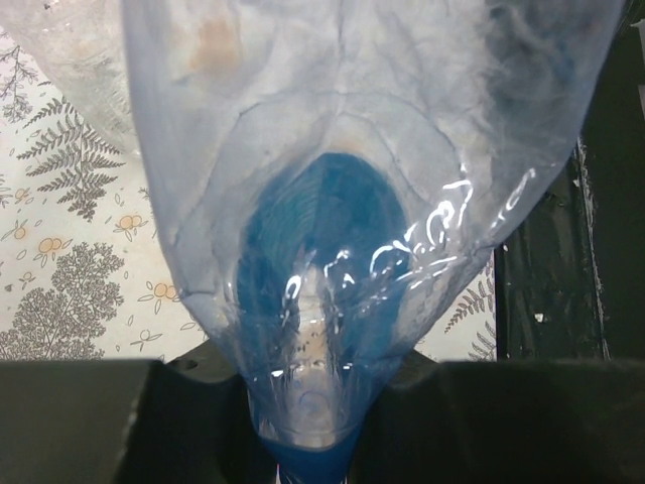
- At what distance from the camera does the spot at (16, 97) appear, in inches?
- 13.1 in
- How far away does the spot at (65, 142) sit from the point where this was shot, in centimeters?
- 31.7 cm
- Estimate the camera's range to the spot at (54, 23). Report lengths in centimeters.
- 19.5 cm
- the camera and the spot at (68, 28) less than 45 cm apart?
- yep
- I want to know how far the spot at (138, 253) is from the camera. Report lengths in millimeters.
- 284 mm
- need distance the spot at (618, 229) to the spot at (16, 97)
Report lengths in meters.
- 0.491 m
